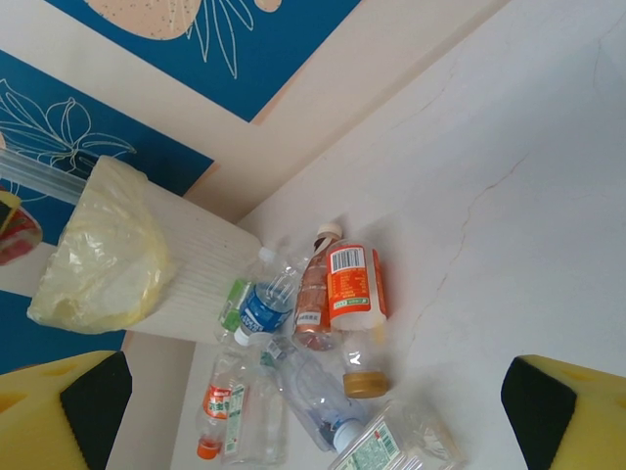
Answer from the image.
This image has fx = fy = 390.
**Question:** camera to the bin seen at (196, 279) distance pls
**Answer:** 59.0 cm

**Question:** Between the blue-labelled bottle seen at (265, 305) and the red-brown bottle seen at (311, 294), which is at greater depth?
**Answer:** the blue-labelled bottle

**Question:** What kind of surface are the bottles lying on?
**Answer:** A pale, marble-look surface with thin veins.

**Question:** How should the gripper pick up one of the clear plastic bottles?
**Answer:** Grip it gently around the body, since thin plastic can crumple if squeezed hard.

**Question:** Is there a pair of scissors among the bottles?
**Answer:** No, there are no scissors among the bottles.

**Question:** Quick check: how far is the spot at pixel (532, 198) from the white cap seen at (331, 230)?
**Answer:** 24.3 cm

